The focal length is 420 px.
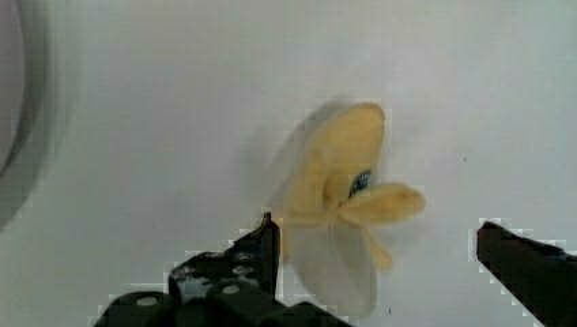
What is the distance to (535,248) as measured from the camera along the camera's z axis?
0.14 meters

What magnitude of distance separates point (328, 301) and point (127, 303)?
0.16 meters

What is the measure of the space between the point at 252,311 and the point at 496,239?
0.10m

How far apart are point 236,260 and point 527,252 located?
0.09 meters

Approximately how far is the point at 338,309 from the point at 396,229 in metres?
0.06

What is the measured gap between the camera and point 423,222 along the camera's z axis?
236mm

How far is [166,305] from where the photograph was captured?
0.302 feet

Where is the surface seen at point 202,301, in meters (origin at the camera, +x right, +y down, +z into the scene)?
(-0.023, 0.035, 0.103)

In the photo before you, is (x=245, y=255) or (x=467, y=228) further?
(x=467, y=228)

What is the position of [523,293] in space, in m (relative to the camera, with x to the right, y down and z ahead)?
(0.074, 0.044, 0.138)

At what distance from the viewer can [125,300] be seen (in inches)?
3.70

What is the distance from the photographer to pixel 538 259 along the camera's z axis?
0.429 ft

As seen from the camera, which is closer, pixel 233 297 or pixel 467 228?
pixel 233 297

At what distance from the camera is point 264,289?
0.366 feet

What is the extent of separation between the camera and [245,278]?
4.25 inches

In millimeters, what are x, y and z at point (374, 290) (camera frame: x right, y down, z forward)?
(44, 74, 235)

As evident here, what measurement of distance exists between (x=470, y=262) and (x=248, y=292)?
0.17m

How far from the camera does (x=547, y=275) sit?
12.6 cm

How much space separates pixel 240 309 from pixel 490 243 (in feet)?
0.34

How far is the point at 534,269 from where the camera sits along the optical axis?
13.2 cm
